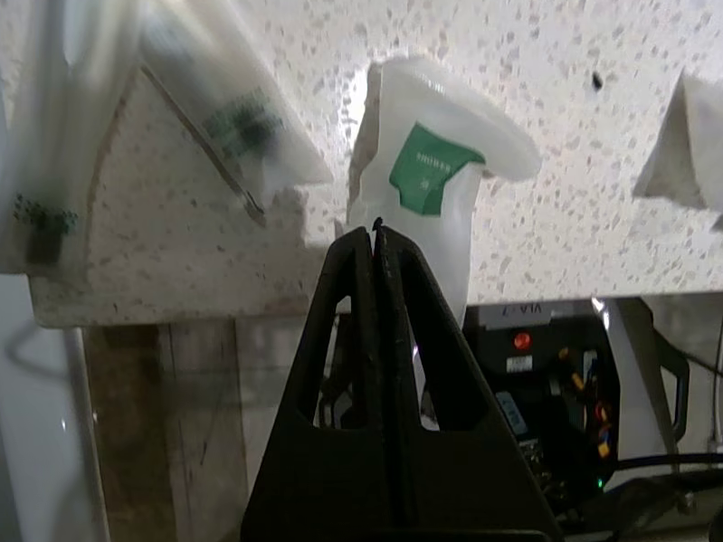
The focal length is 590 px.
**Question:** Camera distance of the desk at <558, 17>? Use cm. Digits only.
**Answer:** 22.6

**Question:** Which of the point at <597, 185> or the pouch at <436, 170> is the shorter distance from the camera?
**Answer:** pouch at <436, 170>

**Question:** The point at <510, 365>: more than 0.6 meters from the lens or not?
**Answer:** Yes.

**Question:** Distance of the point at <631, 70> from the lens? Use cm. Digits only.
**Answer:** 23.3

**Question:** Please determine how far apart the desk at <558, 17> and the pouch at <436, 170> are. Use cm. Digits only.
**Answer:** 8.5

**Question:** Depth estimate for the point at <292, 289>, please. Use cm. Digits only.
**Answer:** 23.8

